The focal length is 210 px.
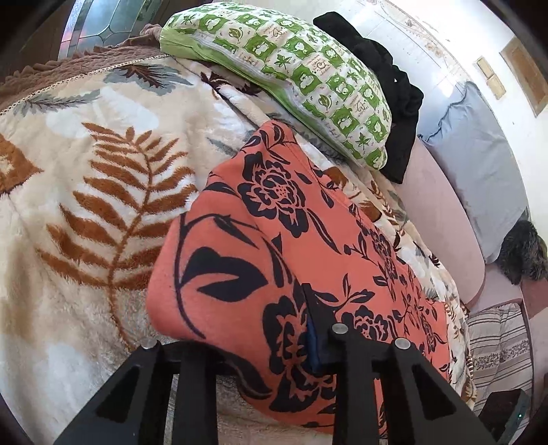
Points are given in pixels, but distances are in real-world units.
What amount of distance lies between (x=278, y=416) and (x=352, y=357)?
5.1 centimetres

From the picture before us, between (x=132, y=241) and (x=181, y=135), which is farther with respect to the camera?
(x=181, y=135)

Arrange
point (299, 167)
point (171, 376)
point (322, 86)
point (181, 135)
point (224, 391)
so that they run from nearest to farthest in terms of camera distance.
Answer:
1. point (171, 376)
2. point (224, 391)
3. point (181, 135)
4. point (299, 167)
5. point (322, 86)

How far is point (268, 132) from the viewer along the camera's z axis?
0.605 ft

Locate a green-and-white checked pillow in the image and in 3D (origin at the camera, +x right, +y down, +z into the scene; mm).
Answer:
(291,79), at (29, -248, 266)

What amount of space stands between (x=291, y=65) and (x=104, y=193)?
1.011ft

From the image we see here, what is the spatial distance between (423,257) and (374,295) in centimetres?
38.3

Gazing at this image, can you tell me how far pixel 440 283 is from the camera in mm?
447

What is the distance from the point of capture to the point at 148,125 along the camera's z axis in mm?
158

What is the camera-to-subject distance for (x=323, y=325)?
8.6 centimetres

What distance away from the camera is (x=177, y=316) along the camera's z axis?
2.47 inches

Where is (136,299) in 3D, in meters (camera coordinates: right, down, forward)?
(-0.072, 0.034, 0.090)

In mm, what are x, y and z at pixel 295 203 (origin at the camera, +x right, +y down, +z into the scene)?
(18, -26, 173)

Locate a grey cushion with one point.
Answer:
(480,151)

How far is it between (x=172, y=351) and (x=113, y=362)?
0.038 metres

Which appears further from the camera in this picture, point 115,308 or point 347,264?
point 347,264

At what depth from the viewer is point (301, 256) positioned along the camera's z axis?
151mm

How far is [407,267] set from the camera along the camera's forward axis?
0.282 meters

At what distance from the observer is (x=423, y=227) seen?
0.466 meters
